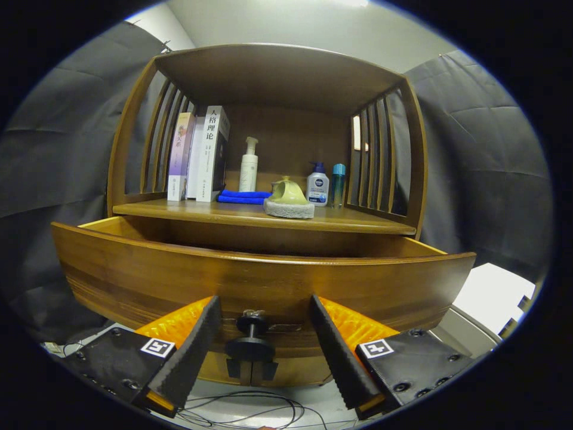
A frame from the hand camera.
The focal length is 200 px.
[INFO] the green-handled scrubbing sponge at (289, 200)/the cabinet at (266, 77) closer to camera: green-handled scrubbing sponge
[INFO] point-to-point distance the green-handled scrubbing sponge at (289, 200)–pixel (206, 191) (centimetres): 21.0
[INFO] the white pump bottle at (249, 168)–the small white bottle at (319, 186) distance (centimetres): 18.8
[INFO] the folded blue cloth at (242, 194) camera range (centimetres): 42.1
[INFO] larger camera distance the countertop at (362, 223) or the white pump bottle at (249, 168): white pump bottle
